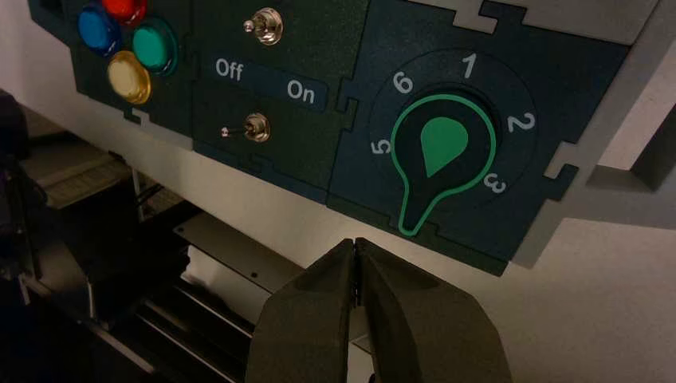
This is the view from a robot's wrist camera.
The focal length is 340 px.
<question>Could you check which is nearer to the camera, the surface at column 607, row 203 or the surface at column 375, row 263? Return JSON.</question>
<answer>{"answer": "surface at column 375, row 263"}</answer>
<question>Distance between the knob at column 443, row 147 and the surface at column 528, row 77 please
Use cm. Return JSON.</question>
<answer>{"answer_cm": 4.3}</answer>
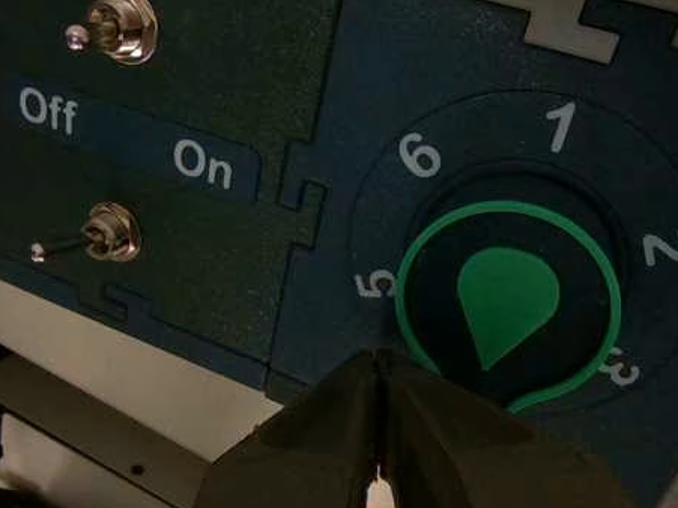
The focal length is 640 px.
<question>Distance between the knob at column 507, row 304 and the surface at column 236, row 477 please
Use cm. Return JSON.</question>
<answer>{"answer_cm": 6.1}</answer>
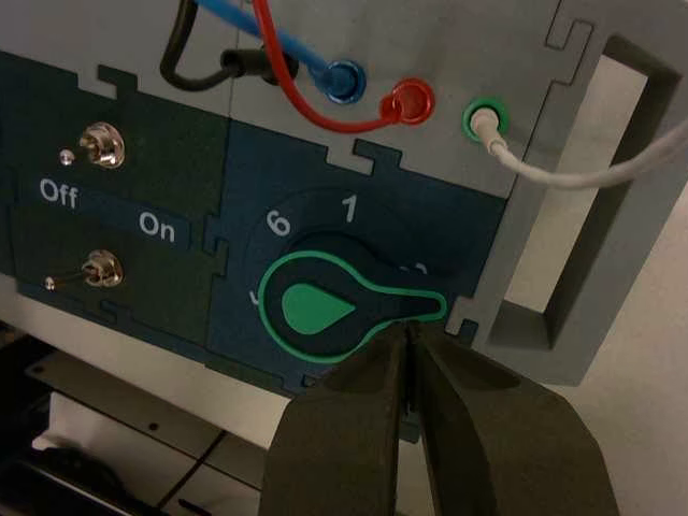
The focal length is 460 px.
<question>Distance between the knob at column 332, row 312 and the surface at column 458, row 295 please
Use cm. Return JSON.</question>
<answer>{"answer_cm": 4.5}</answer>
